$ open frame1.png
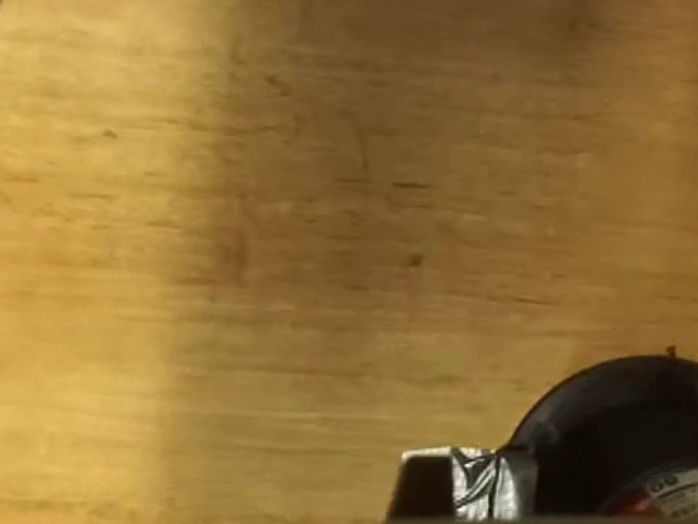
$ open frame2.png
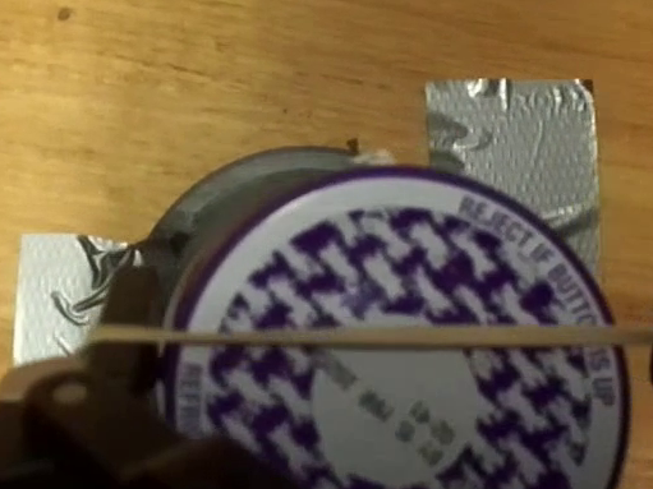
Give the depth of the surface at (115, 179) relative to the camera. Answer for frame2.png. 26.8 centimetres
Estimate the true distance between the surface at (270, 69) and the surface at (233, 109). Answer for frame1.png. 1.7 centimetres
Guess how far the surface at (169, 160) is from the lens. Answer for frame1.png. 34.3 centimetres
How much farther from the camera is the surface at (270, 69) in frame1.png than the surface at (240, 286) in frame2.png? 20.5 centimetres
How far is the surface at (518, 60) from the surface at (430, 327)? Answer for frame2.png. 16.2 centimetres
